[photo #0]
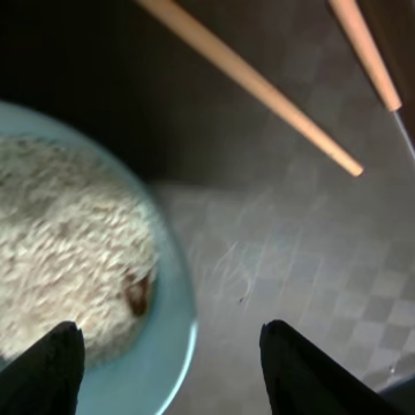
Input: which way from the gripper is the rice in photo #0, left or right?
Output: Left
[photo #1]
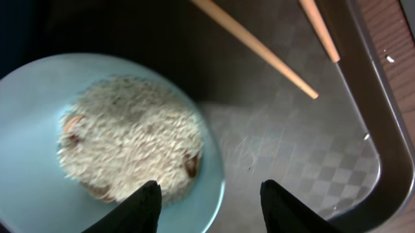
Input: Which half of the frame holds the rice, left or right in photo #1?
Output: Left
